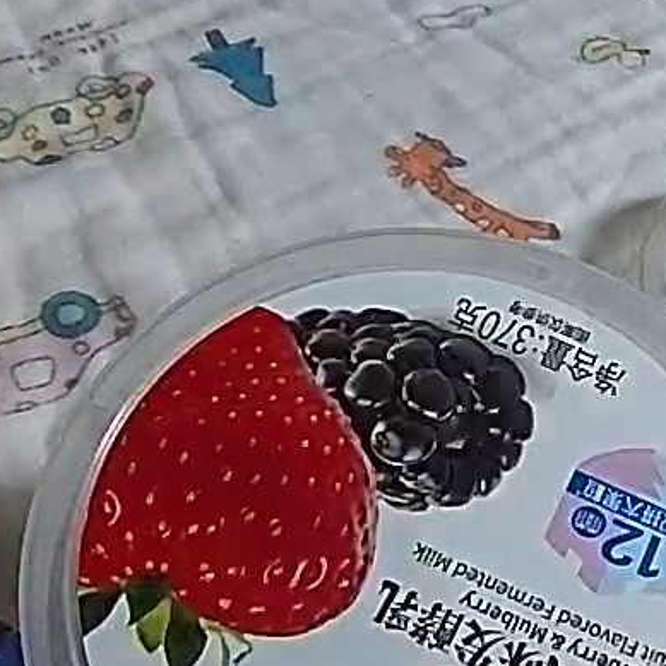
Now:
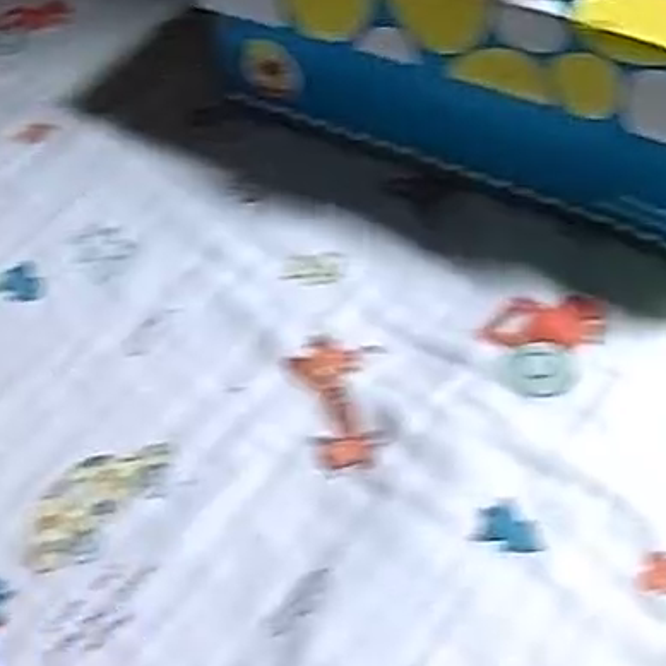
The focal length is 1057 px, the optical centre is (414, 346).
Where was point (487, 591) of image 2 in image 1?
out of view
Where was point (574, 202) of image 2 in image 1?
out of view
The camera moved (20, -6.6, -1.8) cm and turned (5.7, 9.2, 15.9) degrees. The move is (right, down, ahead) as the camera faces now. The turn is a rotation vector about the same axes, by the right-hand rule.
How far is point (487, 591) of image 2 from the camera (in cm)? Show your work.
Match in image 1: out of view, so can't triangulate
Depth by eye ≈ 26.8 cm
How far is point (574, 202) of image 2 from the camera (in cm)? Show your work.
Match in image 1: out of view, so can't triangulate
Depth by eye ≈ 35.2 cm
